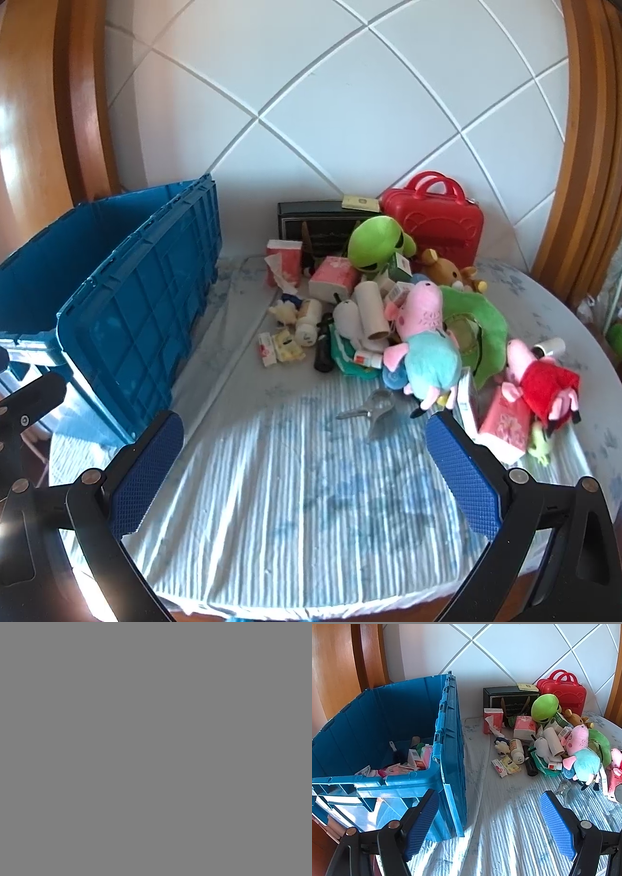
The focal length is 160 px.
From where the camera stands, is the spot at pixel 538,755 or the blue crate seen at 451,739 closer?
the blue crate seen at 451,739

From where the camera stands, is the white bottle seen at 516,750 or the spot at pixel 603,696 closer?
the white bottle seen at 516,750

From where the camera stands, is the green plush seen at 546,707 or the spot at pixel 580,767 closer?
the spot at pixel 580,767

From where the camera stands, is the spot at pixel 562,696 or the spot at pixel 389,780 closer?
the spot at pixel 389,780

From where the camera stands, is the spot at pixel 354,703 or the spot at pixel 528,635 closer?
the spot at pixel 354,703

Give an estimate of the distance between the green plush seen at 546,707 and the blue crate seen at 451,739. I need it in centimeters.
approx. 48.1 cm

